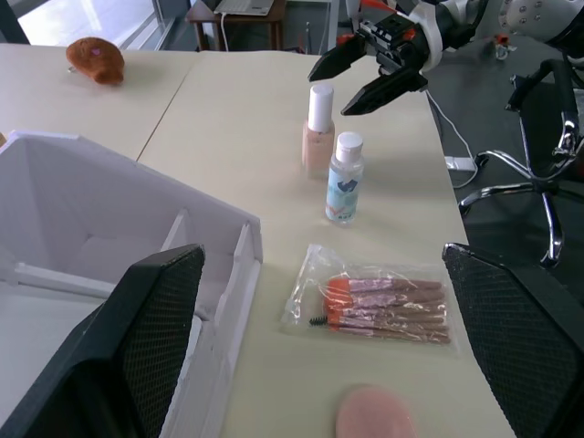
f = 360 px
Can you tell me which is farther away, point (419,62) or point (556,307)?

Point (419,62).

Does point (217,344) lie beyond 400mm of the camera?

No.

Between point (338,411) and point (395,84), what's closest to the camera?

Point (338,411).

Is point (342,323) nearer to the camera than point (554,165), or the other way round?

Point (342,323).

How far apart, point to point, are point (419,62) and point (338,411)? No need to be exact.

313mm.

